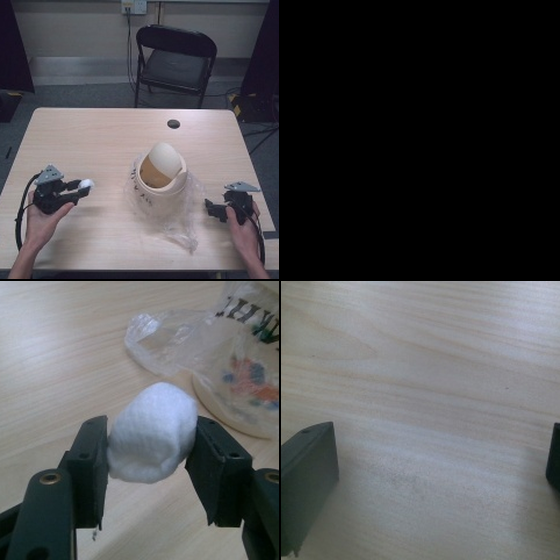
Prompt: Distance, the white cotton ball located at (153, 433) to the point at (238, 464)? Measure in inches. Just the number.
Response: 1.1

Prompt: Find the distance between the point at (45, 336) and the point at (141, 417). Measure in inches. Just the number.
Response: 9.7

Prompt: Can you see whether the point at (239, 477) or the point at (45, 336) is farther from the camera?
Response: point at (45, 336)

